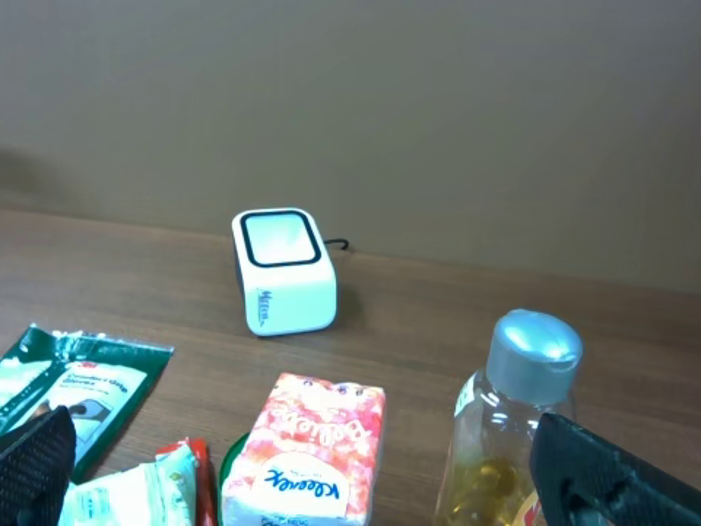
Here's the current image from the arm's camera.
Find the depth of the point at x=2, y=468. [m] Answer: 0.067 metres
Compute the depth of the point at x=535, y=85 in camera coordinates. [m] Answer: 0.532 metres
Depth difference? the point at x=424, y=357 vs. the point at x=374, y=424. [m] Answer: 0.236 metres
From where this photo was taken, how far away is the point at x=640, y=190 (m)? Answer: 0.563 metres
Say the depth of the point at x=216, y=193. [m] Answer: 0.644 metres
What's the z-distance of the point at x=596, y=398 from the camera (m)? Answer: 0.408 metres
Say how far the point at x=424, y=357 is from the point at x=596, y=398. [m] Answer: 0.141 metres
